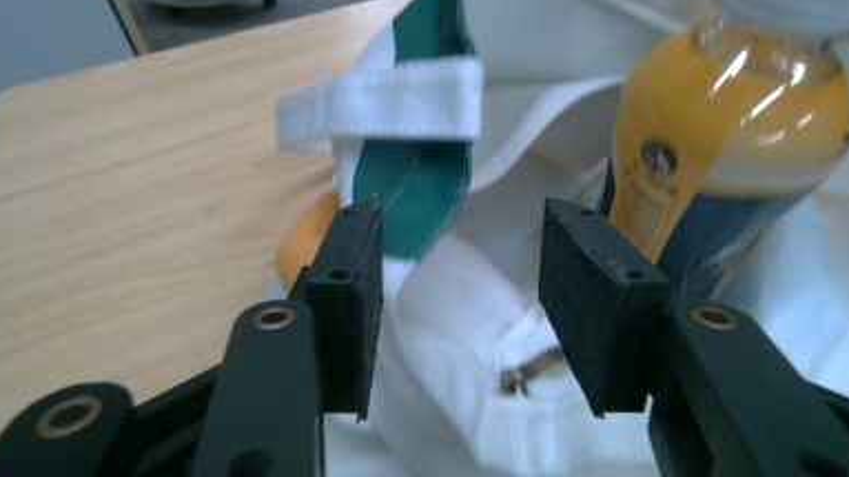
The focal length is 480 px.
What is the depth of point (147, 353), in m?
0.217
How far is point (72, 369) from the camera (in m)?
0.212
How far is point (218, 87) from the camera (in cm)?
36.5
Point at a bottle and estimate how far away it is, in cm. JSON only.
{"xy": [739, 112], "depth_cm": 12.1}
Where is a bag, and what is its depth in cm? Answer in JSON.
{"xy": [462, 123], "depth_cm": 13.9}
